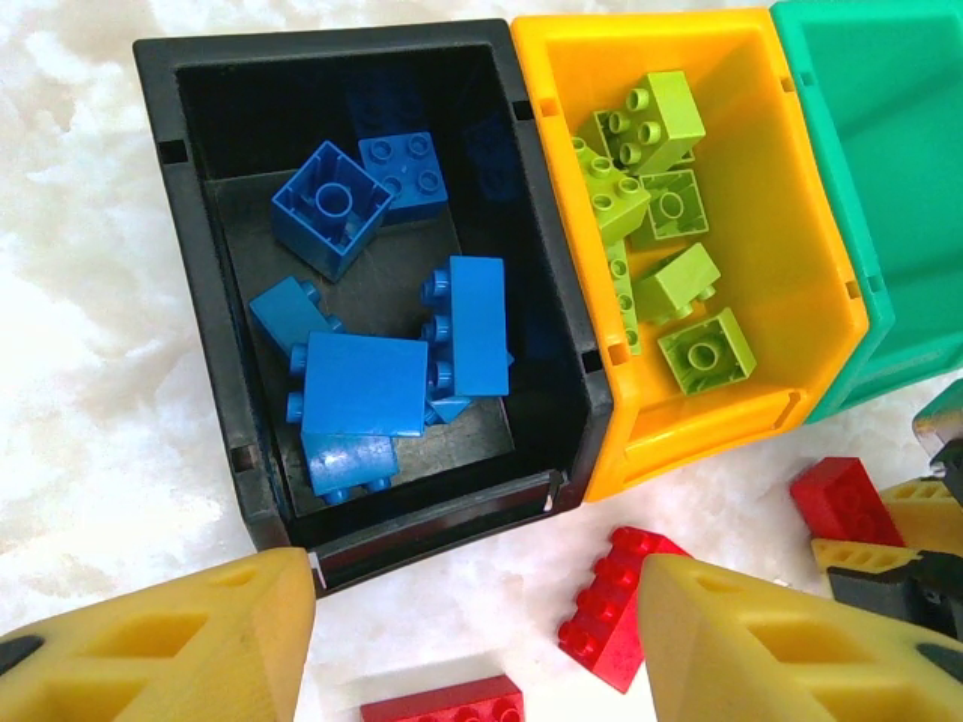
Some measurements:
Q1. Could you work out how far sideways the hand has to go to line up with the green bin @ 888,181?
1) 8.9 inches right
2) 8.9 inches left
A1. 1)

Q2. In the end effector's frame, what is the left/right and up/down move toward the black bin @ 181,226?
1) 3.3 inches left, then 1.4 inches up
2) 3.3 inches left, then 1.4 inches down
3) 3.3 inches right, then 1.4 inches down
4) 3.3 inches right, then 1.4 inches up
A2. 1)

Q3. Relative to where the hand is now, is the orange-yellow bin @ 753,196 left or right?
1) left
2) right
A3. 2)

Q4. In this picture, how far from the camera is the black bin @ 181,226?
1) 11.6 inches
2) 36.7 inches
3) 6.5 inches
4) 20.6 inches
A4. 3)

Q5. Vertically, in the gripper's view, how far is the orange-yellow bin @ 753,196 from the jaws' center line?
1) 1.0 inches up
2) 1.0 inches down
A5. 1)

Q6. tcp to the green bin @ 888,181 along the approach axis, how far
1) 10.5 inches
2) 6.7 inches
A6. 1)

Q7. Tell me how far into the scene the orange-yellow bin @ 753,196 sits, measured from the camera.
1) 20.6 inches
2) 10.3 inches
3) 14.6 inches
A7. 2)

